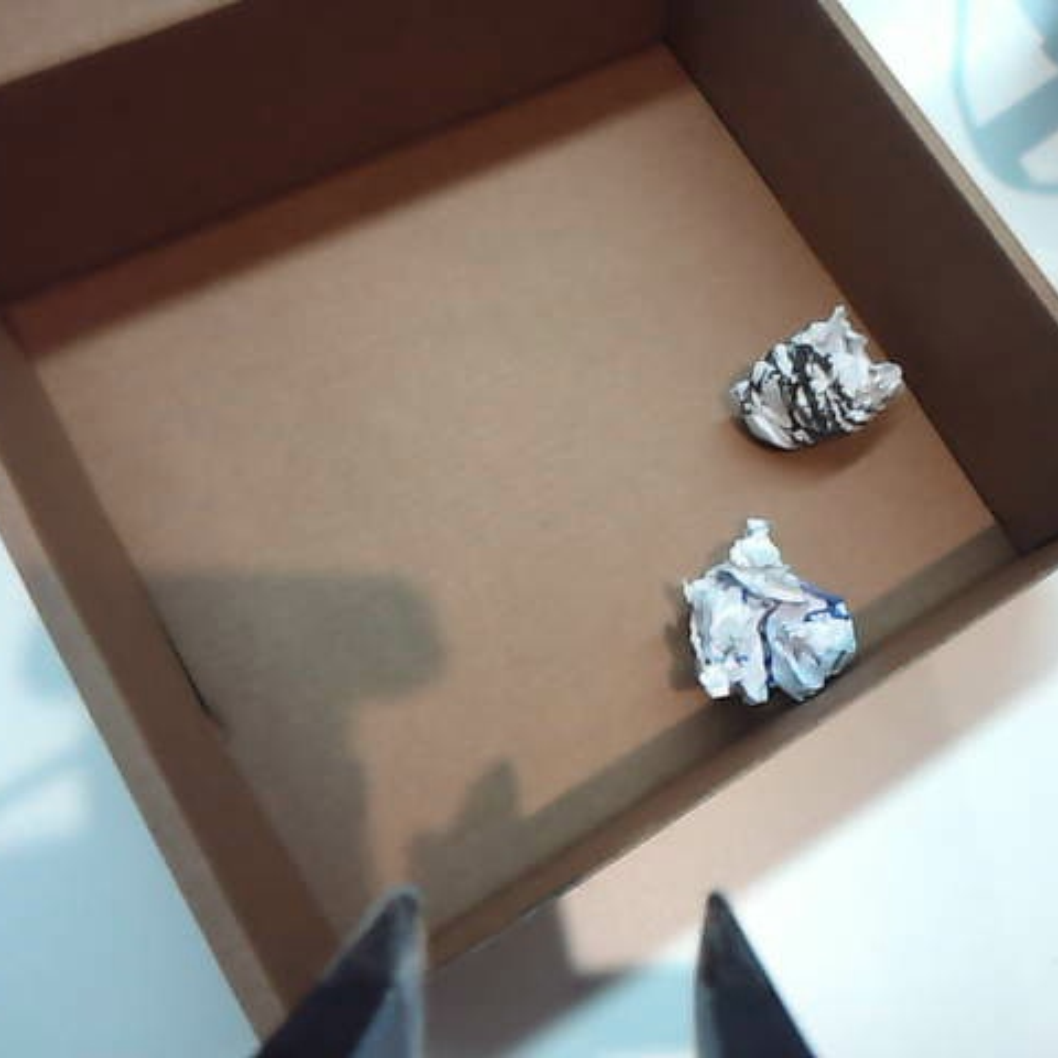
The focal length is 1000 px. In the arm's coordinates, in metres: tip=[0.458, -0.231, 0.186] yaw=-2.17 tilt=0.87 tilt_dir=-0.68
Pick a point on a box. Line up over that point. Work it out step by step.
Box: at (355, 314)
Where the gripper would land: (547, 920)
Offset right in the image: about -0.060 m
Offset up in the image: about 0.146 m
Image right, in the arm's axes = (cos(yaw), sin(yaw)) = (cos(-2.17), sin(-2.17)) = (-0.564, -0.826)
Image up, in the arm's axes = (-sin(yaw), cos(yaw)) = (0.826, -0.564)
Move = offset right * image right + offset up * image up = -0.060 * (-0.564, -0.826) + 0.146 * (0.826, -0.564) = (0.154, -0.033) m
New position = tip + move = (0.458, -0.231) + (0.154, -0.033) = (0.612, -0.264) m
Length of the move = sqrt(0.154^2 + (-0.033)^2) = 0.157 m
Lined up before moving (within 0.02 m)? 0.157 >= 0.02, so no
